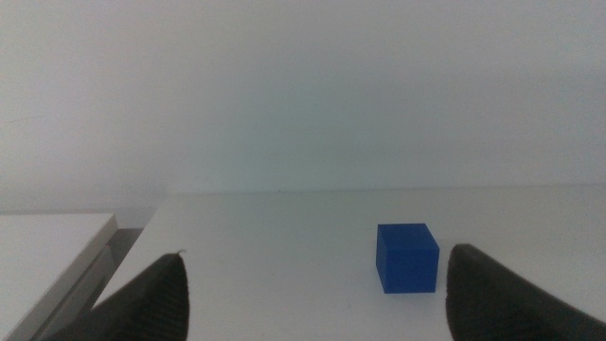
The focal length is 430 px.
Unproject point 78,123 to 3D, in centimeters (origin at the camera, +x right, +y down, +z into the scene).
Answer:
(-32.2, -6.8, 61.9)

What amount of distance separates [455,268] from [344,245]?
16.08 inches

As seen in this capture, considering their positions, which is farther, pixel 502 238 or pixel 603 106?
pixel 603 106

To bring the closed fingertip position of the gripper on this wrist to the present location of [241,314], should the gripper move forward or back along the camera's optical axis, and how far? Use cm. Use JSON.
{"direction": "forward", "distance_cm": 28.8}

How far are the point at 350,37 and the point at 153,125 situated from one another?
30.4cm

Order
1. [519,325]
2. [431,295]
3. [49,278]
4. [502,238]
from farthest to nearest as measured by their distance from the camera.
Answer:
[502,238], [49,278], [431,295], [519,325]

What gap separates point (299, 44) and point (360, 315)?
0.357m

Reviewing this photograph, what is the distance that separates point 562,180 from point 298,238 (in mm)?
422

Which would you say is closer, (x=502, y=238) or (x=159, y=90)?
(x=502, y=238)

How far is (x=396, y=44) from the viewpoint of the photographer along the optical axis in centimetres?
57.8

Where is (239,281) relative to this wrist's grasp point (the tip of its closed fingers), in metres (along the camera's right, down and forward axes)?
(-0.071, 0.086, 0.335)

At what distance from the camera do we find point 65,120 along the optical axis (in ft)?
2.024

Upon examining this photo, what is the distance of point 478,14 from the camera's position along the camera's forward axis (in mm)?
565

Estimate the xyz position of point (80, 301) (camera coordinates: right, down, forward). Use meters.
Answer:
(-0.254, 0.150, 0.492)

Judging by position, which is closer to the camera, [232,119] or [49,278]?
[49,278]

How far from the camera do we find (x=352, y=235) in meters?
0.537

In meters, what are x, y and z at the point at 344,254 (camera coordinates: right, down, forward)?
(0.048, 0.097, 0.497)

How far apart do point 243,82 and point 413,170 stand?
0.281 m

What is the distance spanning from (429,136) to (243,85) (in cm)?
27.7

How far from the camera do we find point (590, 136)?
2.057 ft

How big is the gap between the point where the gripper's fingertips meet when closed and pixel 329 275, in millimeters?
353

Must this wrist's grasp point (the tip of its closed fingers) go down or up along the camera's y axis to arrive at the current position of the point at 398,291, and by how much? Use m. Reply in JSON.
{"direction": "down", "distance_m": 0.089}

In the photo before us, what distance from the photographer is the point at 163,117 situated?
616mm

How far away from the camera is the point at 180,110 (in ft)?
2.009

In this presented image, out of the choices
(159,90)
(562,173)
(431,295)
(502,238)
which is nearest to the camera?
(431,295)

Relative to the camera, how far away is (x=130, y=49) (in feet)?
1.906

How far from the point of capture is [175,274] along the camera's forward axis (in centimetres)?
10.9
